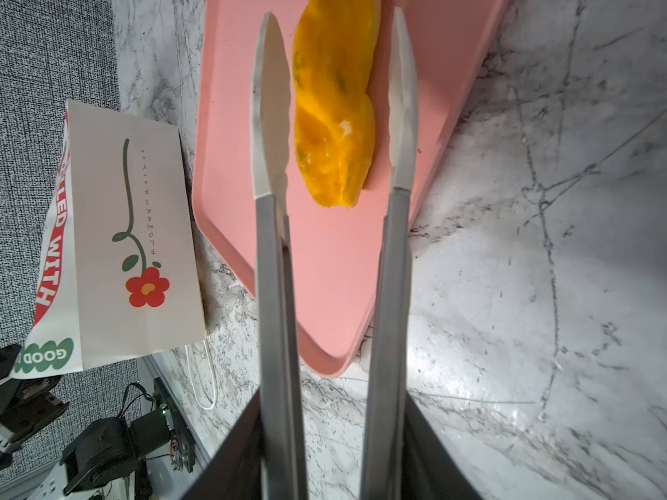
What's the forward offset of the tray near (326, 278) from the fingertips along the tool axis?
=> 11.3cm
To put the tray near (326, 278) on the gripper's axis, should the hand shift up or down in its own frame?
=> Down
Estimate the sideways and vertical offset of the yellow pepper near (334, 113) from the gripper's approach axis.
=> Right by 0.2cm / up by 7.7cm
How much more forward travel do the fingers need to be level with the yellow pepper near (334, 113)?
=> 9.5cm
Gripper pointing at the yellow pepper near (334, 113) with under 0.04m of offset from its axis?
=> No
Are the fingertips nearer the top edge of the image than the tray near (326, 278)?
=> No
